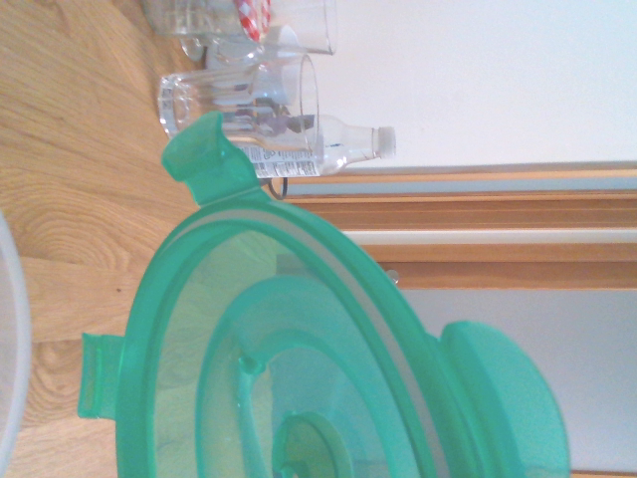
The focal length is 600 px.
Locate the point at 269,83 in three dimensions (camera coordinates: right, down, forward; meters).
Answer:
(-0.042, -0.125, 0.501)

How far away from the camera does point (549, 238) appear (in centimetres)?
194.4

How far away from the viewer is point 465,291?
6.724 feet

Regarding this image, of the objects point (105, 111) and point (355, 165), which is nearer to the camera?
point (105, 111)

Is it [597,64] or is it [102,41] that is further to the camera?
[597,64]

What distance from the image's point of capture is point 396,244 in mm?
2057

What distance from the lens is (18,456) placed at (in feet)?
1.164

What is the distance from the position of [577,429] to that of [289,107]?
180.2 cm

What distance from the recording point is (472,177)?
119.7 centimetres

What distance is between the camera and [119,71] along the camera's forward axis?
44.9 centimetres

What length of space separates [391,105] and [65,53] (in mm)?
578

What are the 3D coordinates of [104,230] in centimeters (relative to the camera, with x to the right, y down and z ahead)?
(-15.2, -0.3, 42.7)

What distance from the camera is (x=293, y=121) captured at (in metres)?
0.519

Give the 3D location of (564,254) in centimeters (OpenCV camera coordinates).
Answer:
(79.9, 6.5, 198.6)

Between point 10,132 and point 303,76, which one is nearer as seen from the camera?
point 10,132

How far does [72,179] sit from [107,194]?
0.043 m

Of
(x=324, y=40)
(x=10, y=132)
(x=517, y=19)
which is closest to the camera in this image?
(x=10, y=132)

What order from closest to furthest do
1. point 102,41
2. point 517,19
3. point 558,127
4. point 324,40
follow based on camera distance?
point 102,41 → point 324,40 → point 517,19 → point 558,127

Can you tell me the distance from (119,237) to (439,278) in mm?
1707

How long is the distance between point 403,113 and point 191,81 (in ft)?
1.531

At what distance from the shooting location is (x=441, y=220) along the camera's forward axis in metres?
1.896

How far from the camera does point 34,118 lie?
1.162ft

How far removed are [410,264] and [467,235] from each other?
22.9 centimetres
